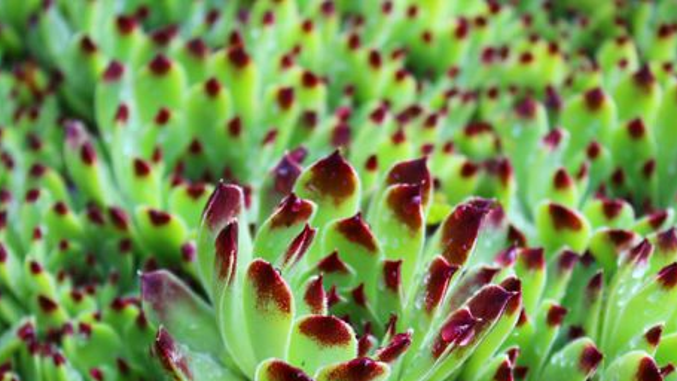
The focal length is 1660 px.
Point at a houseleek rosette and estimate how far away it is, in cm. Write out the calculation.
Pixel: (311, 304)
Endpoints: (153, 322), (514, 292)
Span in pixels = sqrt((514 - 153)**2 + (322 - 292)**2) = 362 px
Actual span ~ 6.0 cm
Distance from the camera = focal length * actual span / span in pixels = 1660 * 6.0 / 362 = 27.5 cm
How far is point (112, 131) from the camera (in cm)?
34.7
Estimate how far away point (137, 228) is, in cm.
33.4
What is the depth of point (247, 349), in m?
0.28
